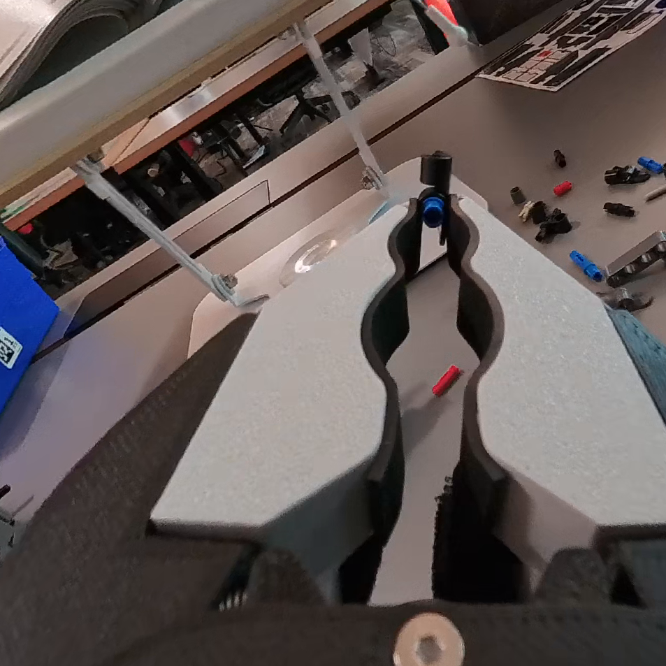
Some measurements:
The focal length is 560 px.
camera to the point at <469, 21> distance pls
(in m)
I'd estimate 0.577 m.
For my depth test, please say which of the point at <458, 546> and the black connector at <435, 170> is the farther object.
Farther: the point at <458, 546>
closest to cam between the point at <321, 29> and the point at <515, 560>?
The point at <515, 560> is the nearer one.
i need the depth for the point at <370, 316>
(in m)
0.095 m or so.
